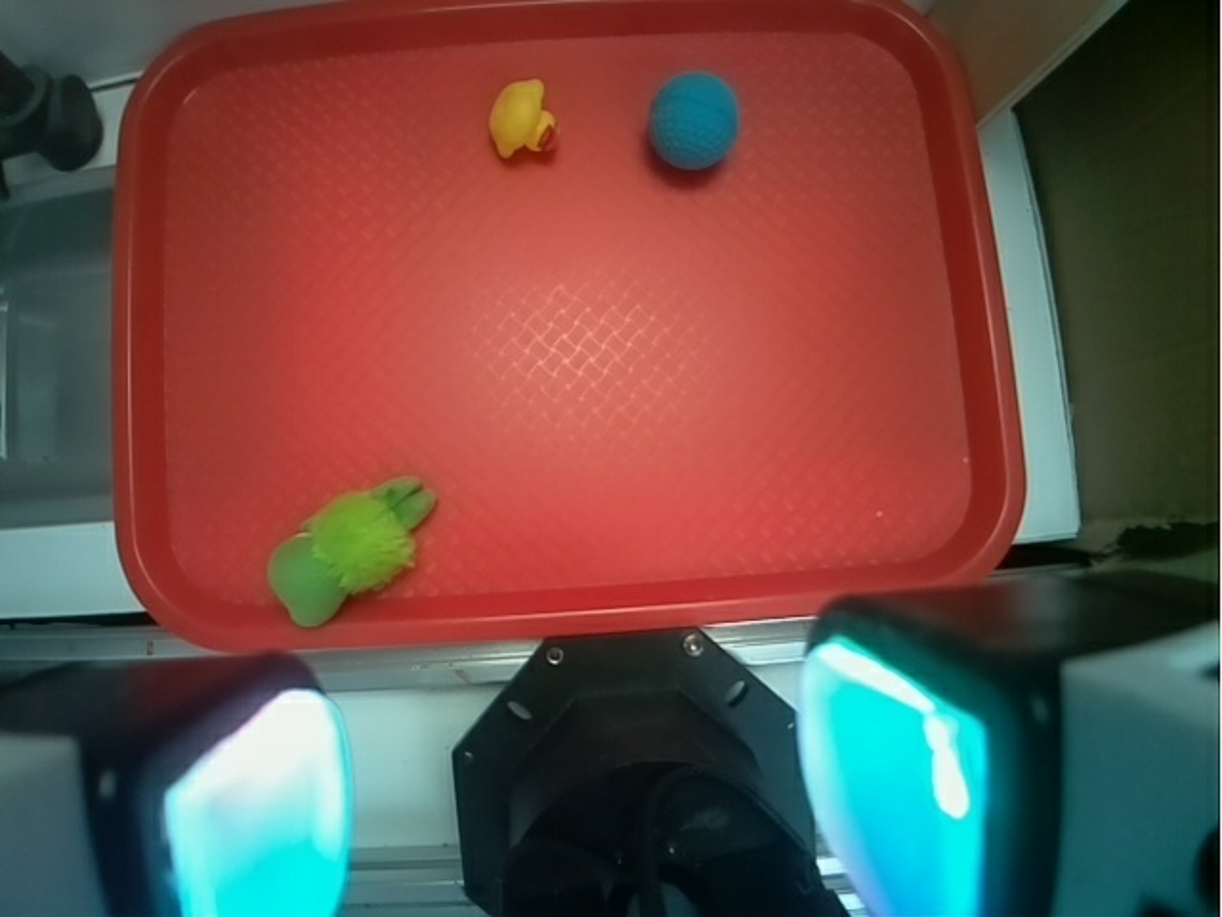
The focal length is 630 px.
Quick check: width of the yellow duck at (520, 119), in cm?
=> 2.8
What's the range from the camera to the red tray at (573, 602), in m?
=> 0.268
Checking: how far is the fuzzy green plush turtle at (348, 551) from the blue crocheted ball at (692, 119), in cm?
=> 23.4
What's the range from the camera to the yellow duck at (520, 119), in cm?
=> 27.8
